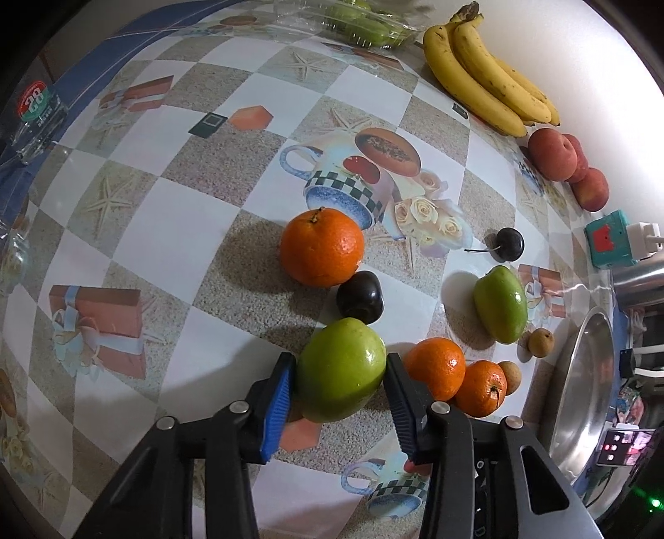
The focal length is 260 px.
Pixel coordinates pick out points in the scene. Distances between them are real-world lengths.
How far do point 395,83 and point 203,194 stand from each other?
205mm

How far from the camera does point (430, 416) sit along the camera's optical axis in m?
0.07

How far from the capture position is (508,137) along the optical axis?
0.727 feet

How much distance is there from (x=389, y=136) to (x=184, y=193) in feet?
0.50

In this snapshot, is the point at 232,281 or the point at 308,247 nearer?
the point at 308,247

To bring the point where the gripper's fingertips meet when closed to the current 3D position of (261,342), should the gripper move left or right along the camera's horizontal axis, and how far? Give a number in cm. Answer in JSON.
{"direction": "left", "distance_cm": 3.9}

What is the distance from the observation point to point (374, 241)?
0.500ft

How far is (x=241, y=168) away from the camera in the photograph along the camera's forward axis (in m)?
0.14

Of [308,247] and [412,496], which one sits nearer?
[308,247]

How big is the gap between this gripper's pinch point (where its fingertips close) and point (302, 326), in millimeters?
25

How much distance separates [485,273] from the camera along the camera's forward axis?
0.17 m

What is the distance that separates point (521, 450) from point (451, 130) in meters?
0.25

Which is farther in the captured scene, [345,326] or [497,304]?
[497,304]

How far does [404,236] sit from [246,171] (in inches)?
4.28

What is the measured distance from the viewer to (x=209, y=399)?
0.12m

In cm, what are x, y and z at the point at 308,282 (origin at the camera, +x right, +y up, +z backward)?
(-1.3, 0.4, -11.8)

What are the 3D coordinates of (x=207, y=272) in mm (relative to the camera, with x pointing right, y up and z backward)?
(-70, 11, -126)

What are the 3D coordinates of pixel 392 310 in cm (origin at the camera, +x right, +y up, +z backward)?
(3.3, -1.1, -14.8)

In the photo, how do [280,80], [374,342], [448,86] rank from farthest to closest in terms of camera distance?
[448,86]
[280,80]
[374,342]

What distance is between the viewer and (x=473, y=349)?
0.16m

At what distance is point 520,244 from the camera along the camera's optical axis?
163mm

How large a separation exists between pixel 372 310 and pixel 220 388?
89 millimetres

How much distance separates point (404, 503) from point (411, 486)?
0.051 ft

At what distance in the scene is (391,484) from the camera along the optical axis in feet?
0.42

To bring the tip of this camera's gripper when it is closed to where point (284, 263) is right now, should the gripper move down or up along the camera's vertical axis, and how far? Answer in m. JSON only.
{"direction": "up", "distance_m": 0.048}

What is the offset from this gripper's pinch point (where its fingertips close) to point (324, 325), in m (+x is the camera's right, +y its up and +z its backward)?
(-0.006, 0.017, -0.007)

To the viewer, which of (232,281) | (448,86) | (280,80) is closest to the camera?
(232,281)
